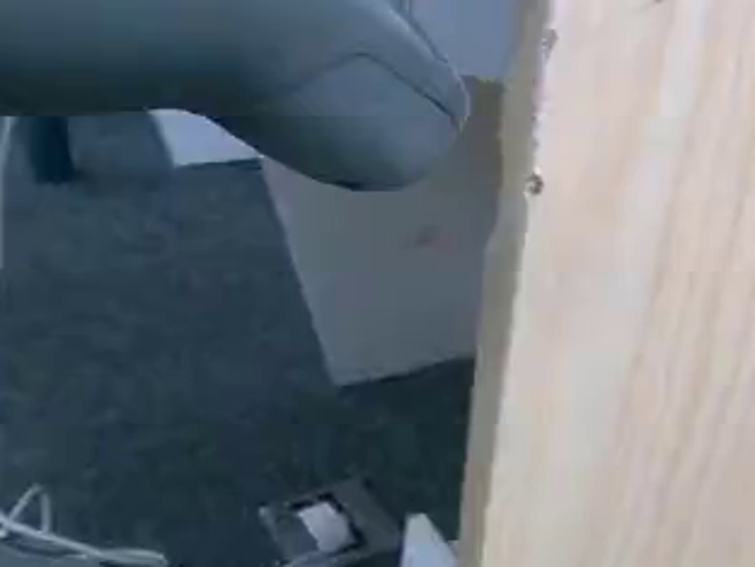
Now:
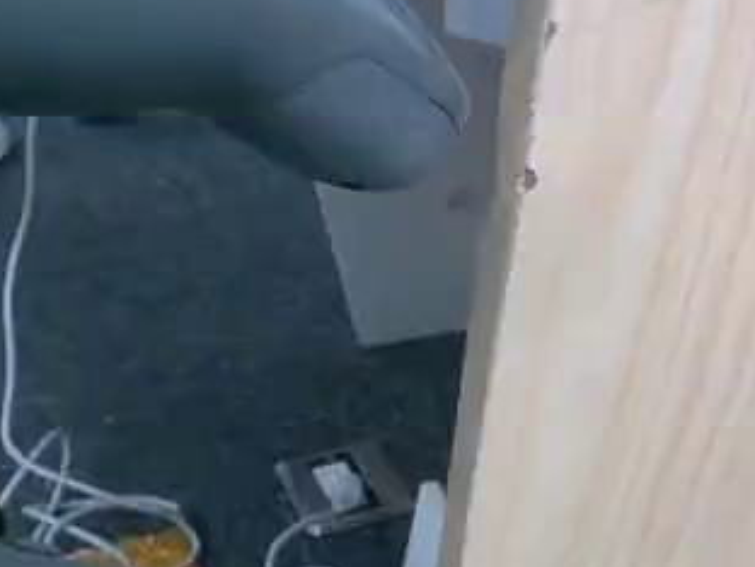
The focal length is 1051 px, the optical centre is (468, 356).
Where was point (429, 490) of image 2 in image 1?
[417, 522]
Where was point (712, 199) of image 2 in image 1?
[707, 198]
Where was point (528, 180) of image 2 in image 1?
[534, 185]
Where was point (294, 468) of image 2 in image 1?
[277, 512]
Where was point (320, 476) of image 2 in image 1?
[305, 518]
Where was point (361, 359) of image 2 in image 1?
[338, 400]
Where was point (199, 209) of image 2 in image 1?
[165, 260]
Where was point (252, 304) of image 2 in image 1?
[225, 350]
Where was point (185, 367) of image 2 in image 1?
[161, 416]
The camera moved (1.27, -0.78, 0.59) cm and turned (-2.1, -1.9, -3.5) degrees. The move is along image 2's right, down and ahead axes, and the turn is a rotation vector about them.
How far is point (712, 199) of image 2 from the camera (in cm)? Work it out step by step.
Same point in image 1: (707, 198)
Lens distortion: small
With the camera's turn undone = (707, 198) rotated by (2.1, 1.9, 3.5) degrees = (756, 173)
Parallax in x = 756 - 712 = 44 px
Pixels from centre = 756 - 468 = 288 px
Depth = (focal length * move right - pixels from centre * move ahead) / parallax = (1051 * 1.27 - 288 * 0.59) / 44 = (1334.77 - 169.92) / 44 = 1164.85 / 44 = 26.5 cm
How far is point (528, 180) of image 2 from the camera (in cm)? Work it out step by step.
Same point in image 1: (534, 185)
Lens distortion: small
With the camera's turn undone = (534, 185) rotated by (2.1, 1.9, 3.5) degrees = (581, 150)
Parallax in x = 581 - 528 = 53 px
Pixels from centre = 581 - 468 = 113 px
Depth = (focal length * move right - pixels from centre * move ahead) / parallax = (1051 * 1.27 - 113 * 0.59) / 53 = (1334.77 - 66.67) / 53 = 1268.1 / 53 = 23.9 cm
